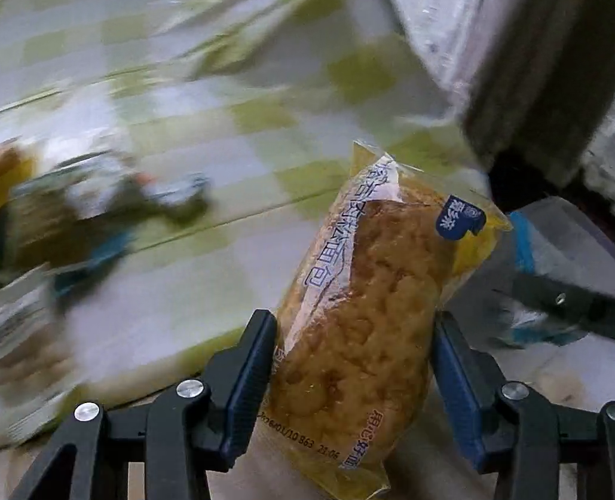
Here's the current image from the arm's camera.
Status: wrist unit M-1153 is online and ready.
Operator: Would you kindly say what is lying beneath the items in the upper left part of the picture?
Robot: It is a pale cloth or cover with a yellow-green checked pattern.
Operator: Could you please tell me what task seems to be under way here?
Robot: The gripper seems to be picking up or holding a packaged snack.
Operator: Quick one: depth of the spot at <523, 17> in mm? Roughly is fine.
Robot: 762
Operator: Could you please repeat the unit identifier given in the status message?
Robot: M-1153
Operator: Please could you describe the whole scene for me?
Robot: A dark two-fingered gripper is positioned around a golden-brown food item in a clear and yellow wrapper. Behind it is a pale cover with yellow-green checks, with some blurry packets on the left. A clear plastic item with a blue edge is partly visible on the right.
